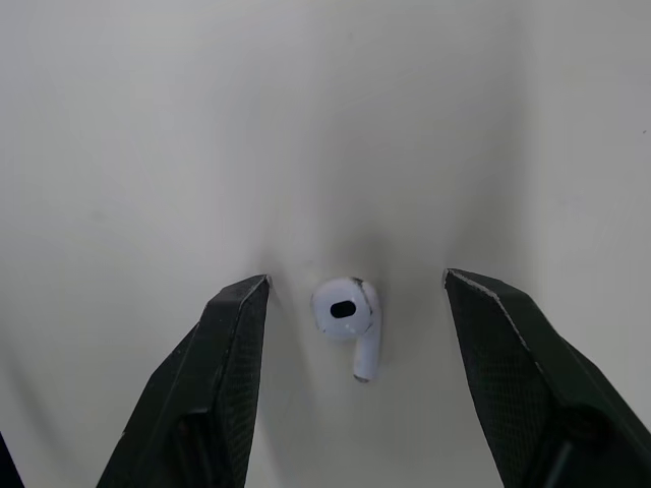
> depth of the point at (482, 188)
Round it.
4 inches.
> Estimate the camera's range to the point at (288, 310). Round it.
4 inches.
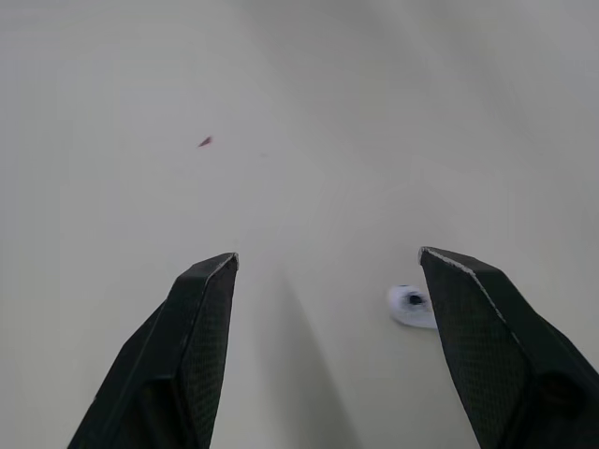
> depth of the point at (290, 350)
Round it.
5 inches.
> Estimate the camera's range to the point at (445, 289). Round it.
3 inches.
